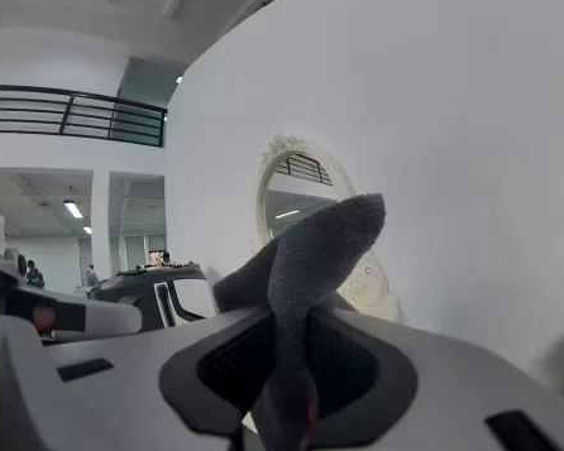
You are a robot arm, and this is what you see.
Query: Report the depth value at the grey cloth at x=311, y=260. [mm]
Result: About 97 millimeters
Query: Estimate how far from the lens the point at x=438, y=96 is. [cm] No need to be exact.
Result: About 39 centimeters
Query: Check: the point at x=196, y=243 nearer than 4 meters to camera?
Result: Yes
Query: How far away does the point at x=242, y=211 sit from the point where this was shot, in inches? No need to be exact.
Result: About 44 inches
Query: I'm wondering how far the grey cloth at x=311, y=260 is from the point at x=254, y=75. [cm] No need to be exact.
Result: About 131 centimeters
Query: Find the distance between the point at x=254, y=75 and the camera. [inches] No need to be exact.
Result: About 39 inches
